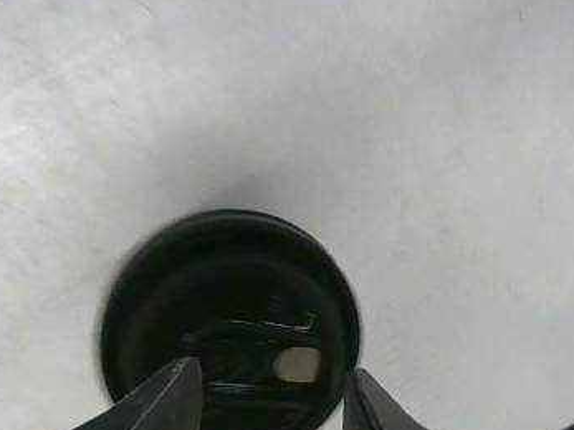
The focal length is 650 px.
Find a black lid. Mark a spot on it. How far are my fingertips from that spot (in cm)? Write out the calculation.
Where the fingertips would meet: at (269, 378), depth: about 14.9 cm
Black lid: at (234, 288), depth: about 20.0 cm
Forward = object depth - fingertip depth = 20.0 - 14.9 = 5.1 cm
Right of the fingertips: about -1.2 cm
Down from the fingertips: about -2.2 cm
Distance = sqrt(forward^2 + right^2 + down^2) = sqrt(5.1^2 + (-1.2)^2 + (-2.2)^2) = 5.7 cm
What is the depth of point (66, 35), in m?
0.272
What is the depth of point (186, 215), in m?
0.302
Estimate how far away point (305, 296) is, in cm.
20.6
